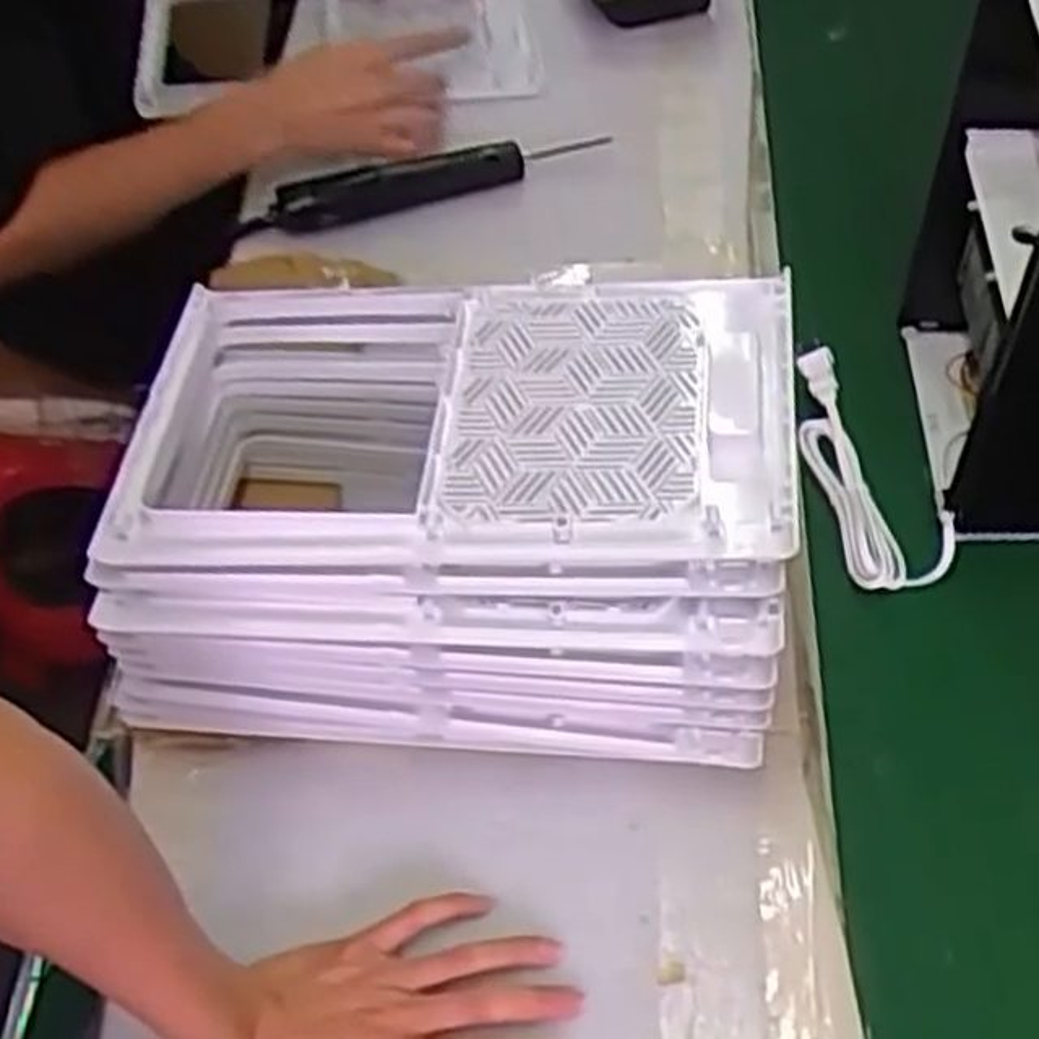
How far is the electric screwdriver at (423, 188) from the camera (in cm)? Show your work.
Edge pixels: (242, 222), (608, 143)
Actual size parallel to the image plane ~ 29.8 cm
Size in the image = sqrt((608 - 242)**2 + (222 - 143)**2) = 374 px
Focal length ~ 1260 px
Depth = focal length * actual size / size in the image = 1260 * 29.8 / 374 = 100.4 cm
